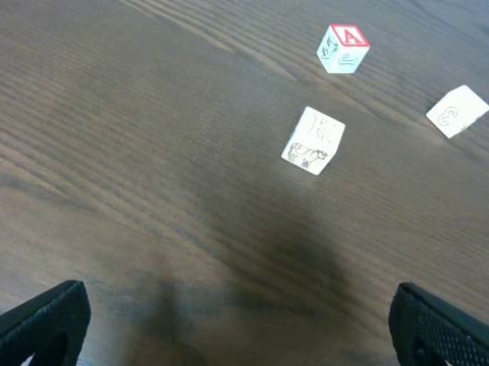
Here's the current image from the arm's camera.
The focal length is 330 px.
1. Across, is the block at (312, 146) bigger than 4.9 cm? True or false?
False
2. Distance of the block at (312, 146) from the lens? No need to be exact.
22 cm
